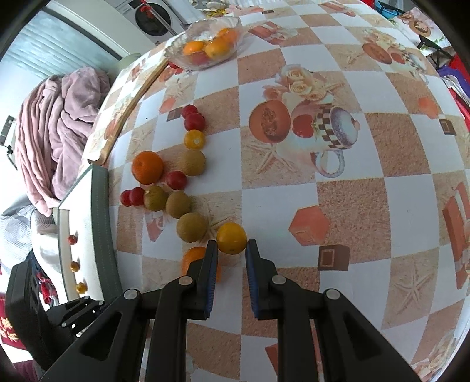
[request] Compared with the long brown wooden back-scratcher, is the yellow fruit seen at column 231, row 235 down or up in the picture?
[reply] Down.
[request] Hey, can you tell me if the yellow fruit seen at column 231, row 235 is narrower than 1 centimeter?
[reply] No.
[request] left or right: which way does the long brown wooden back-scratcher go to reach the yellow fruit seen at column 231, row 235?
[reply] Right.
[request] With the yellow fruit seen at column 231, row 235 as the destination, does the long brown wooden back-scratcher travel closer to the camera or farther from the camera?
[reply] Closer.
